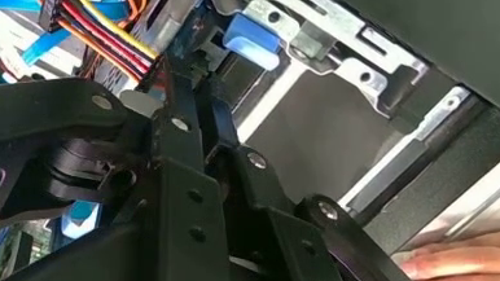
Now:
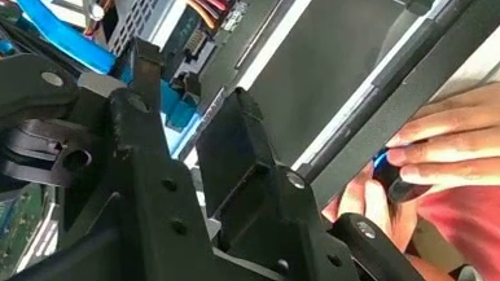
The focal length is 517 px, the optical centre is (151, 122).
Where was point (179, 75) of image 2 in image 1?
hidden
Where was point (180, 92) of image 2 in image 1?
hidden
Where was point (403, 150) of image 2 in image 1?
out of view
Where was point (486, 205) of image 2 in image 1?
out of view
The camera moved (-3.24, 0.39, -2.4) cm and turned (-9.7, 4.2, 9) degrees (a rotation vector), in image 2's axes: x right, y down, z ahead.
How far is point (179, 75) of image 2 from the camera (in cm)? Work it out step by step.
Same point in image 1: hidden, so can't triangulate
Depth by eye ~ 20.1 cm
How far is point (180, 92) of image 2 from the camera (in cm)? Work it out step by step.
Same point in image 1: hidden, so can't triangulate
Depth by eye ~ 20.5 cm
